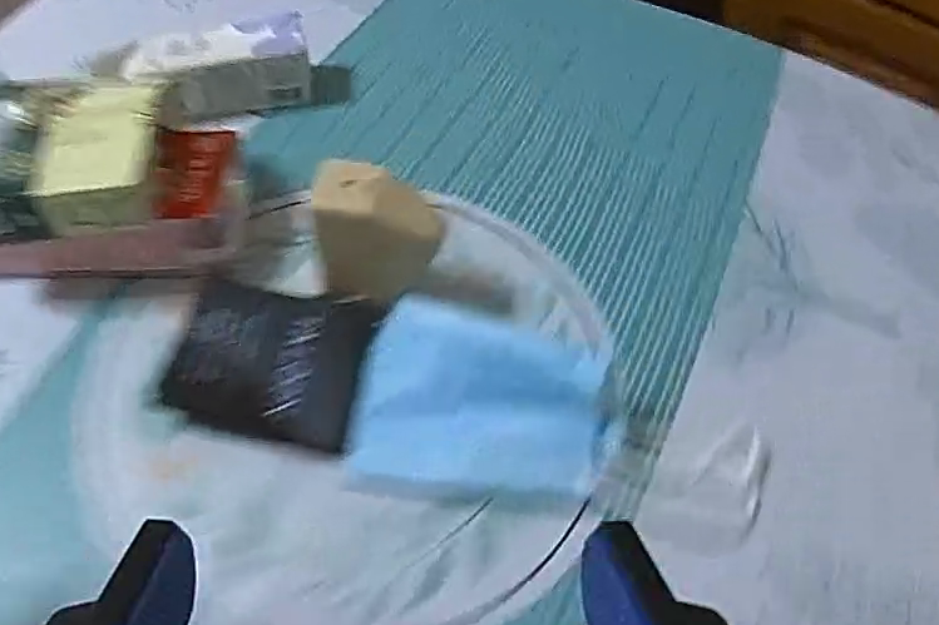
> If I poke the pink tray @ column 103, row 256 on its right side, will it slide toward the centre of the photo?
no
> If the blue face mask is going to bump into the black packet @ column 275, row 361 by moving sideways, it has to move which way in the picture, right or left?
left
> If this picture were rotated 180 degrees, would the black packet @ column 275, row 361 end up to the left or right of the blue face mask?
right
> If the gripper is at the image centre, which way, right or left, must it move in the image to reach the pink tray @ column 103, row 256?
left
